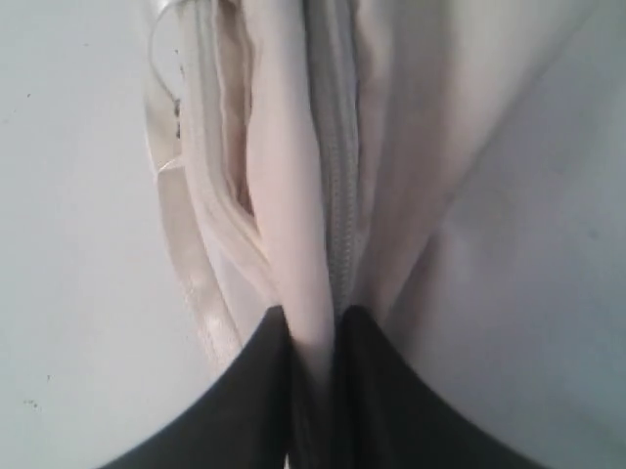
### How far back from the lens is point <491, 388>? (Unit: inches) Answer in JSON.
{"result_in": 8.4}

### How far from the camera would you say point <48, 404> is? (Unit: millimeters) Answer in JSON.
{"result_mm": 265}

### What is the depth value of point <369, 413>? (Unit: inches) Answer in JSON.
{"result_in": 3.0}

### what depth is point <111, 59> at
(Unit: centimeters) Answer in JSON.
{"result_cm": 34.9}

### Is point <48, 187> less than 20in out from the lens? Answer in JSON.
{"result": true}

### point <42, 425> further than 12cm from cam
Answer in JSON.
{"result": true}

